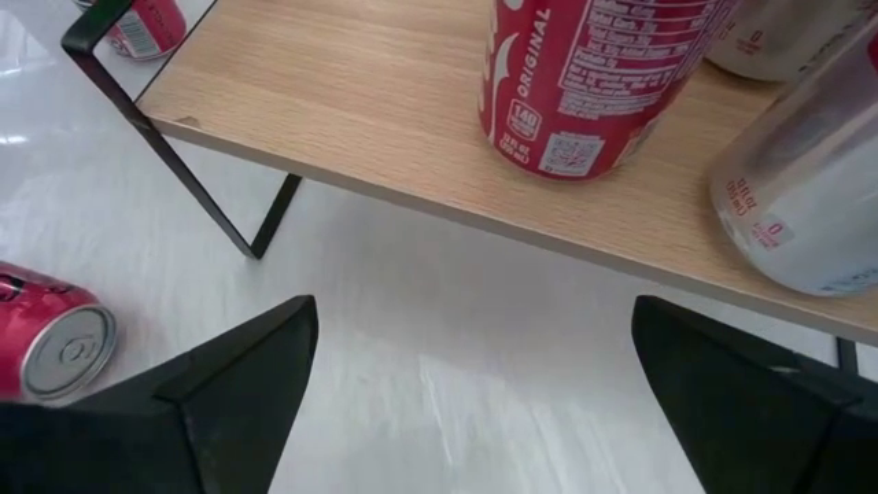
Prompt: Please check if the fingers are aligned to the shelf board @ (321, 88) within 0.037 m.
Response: no

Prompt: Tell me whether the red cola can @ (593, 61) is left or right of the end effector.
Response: right

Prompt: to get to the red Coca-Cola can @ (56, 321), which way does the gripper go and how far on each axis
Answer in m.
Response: left 0.213 m, down 0.063 m, forward 0.107 m

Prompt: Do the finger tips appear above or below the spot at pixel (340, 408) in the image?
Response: above

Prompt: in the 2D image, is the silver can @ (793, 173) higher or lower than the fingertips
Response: higher

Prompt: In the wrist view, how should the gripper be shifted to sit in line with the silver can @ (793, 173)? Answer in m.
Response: right 0.092 m, up 0.031 m

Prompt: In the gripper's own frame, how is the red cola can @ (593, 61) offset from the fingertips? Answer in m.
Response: right 0.031 m, up 0.061 m, forward 0.032 m

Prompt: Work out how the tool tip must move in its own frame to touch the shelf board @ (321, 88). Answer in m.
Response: left 0.060 m, up 0.053 m, forward 0.101 m

